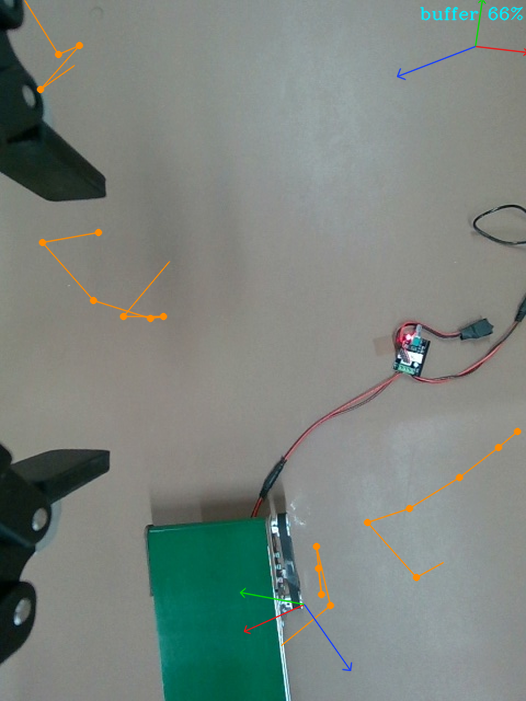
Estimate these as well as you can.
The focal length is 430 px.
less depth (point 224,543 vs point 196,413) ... point 224,543
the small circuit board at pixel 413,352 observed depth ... 0.542 metres
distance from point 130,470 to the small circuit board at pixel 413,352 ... 0.418 metres
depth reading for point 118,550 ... 0.596 metres
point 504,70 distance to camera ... 0.558 metres
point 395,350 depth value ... 0.556 metres
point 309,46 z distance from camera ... 0.603 metres
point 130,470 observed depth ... 0.602 metres
